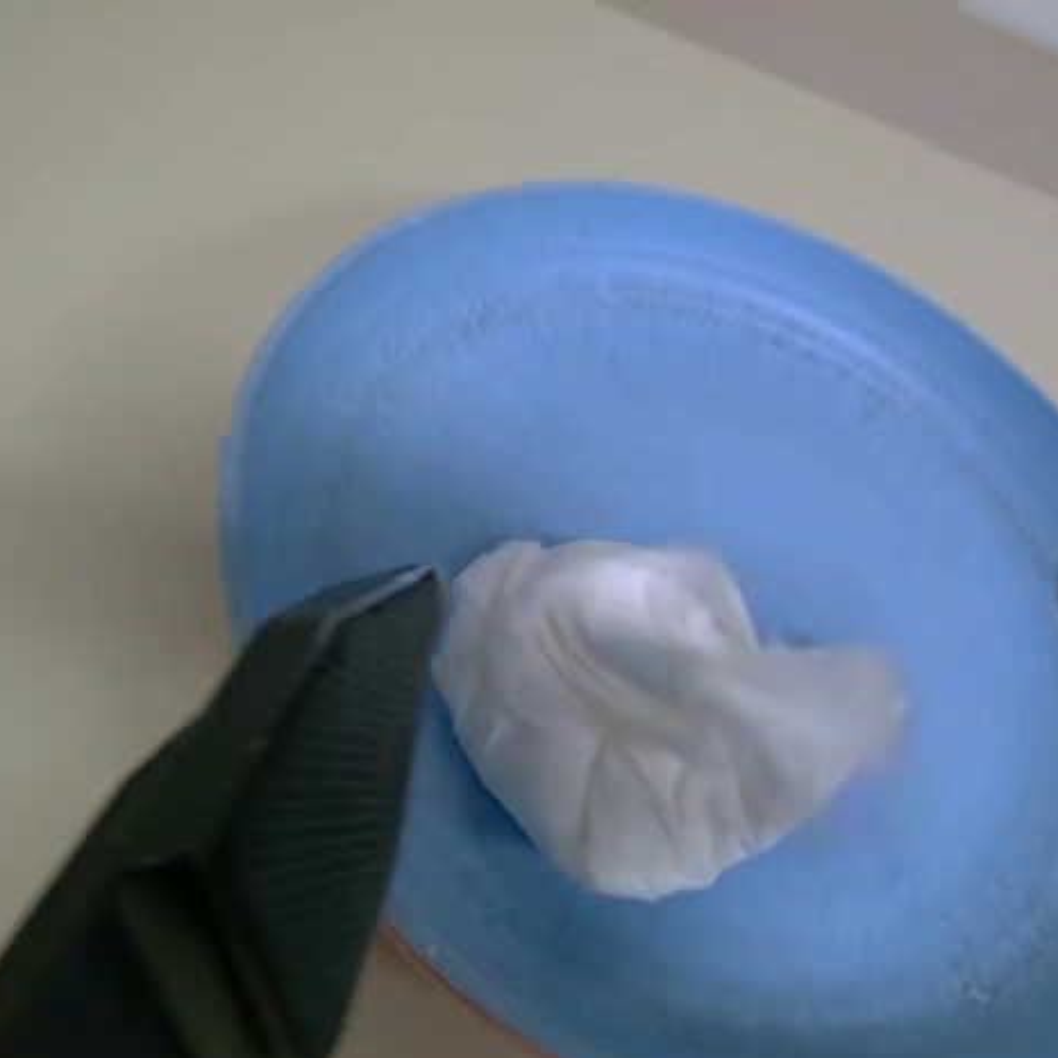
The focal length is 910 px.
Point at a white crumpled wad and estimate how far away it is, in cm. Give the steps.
Pixel: (643, 727)
Opposite edges: (532, 541), (782, 835)
Apparent size = sqrt((782 - 532)^2 + (835 - 541)^2) = 386 px
Actual size: about 6.4 cm
Depth = focal length * actual size / apparent size = 910 * 6.4 / 386 = 15.1 cm
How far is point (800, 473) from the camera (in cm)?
22.2
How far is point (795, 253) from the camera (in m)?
0.241
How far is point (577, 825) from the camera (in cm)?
13.0
